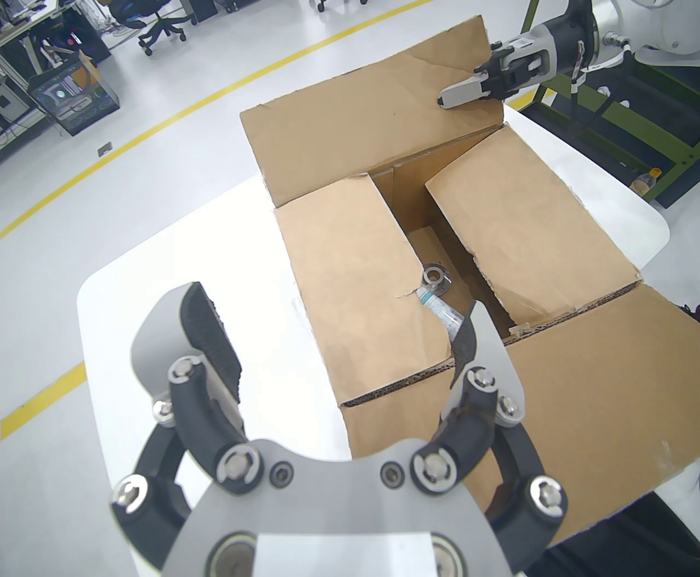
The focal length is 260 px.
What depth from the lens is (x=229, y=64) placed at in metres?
2.007

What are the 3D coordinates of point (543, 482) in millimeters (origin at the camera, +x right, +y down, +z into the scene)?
(53, 50, 63)

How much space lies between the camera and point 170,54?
2.251 meters

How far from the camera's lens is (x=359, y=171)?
12.22 inches

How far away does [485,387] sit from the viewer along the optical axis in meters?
0.084

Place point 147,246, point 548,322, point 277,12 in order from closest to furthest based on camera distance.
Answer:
point 548,322 < point 147,246 < point 277,12

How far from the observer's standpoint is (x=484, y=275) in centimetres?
28.9

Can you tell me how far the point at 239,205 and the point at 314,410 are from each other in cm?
41.9

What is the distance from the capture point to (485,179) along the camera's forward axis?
12.20 inches

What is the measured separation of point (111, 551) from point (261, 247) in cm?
127.5

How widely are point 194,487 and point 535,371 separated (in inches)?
17.39

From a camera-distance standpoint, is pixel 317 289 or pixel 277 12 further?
pixel 277 12

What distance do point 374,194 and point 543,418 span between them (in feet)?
0.858

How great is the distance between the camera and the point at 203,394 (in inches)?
2.90

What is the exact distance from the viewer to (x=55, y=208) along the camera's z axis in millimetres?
1589

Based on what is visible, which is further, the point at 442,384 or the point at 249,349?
the point at 249,349

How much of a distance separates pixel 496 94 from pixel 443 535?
386mm

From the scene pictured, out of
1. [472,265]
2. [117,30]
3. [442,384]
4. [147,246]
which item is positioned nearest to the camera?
[442,384]

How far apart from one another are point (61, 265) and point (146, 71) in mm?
2020

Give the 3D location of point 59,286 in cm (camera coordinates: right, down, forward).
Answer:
(-152.9, -2.5, 132.3)

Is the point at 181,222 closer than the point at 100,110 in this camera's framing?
Yes

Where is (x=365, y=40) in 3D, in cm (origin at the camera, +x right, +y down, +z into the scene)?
(19.3, -193.7, 190.8)

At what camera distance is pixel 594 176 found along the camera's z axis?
0.449 metres
